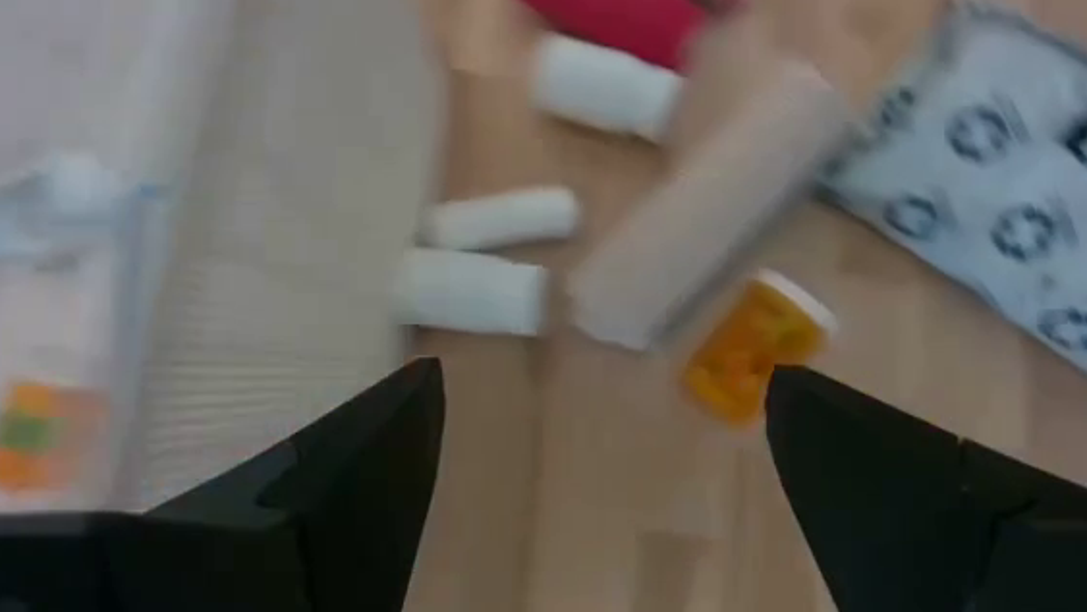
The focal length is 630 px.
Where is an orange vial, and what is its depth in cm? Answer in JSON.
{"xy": [755, 340], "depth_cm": 30.0}
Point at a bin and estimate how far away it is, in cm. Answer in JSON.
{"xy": [82, 213], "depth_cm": 33.2}
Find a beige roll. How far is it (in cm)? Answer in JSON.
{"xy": [709, 213], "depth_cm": 29.2}
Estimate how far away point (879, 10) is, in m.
0.34
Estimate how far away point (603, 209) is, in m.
0.34
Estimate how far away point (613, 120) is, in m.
0.33
